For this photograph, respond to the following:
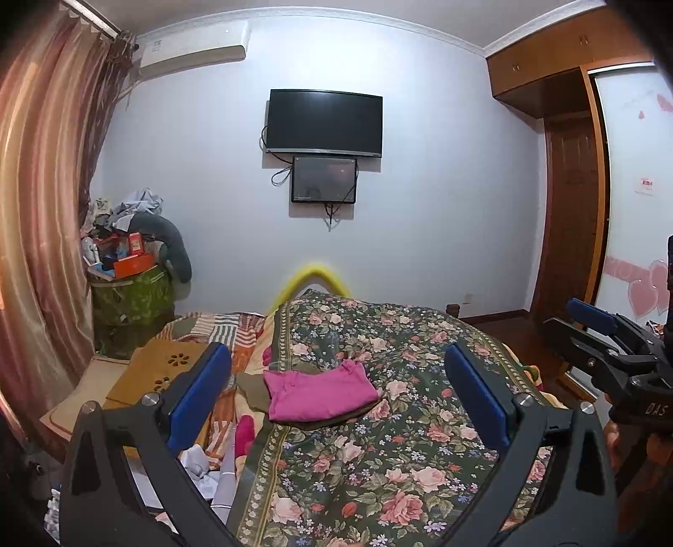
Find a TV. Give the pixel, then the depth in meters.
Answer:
(325, 123), 1.416 meters

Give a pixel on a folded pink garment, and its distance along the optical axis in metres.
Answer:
[322,392], 0.564 metres

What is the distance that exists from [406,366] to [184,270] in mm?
1485

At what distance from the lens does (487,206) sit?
1807 mm

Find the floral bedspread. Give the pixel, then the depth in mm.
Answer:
(379, 455), 361 mm

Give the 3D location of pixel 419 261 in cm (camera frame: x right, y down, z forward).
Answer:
(59.8, -6.9, 182.8)

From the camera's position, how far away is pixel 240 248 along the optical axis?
63.00 inches

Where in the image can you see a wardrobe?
(589, 168)

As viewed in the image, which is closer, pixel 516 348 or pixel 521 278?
pixel 516 348

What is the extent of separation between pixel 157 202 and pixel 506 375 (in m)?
1.98

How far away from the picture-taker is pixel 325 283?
1730mm

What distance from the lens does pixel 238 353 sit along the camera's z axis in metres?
0.90

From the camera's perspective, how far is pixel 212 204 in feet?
4.91

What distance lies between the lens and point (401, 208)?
1702 millimetres

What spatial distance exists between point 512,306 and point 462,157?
1533 millimetres

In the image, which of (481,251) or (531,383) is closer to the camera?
(531,383)

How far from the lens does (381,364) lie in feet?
2.18

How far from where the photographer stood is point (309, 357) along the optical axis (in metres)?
0.76

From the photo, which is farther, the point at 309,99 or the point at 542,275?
the point at 542,275

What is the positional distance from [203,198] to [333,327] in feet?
4.11

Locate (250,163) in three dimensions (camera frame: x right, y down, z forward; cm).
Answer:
(-55.2, -68.0, 148.0)
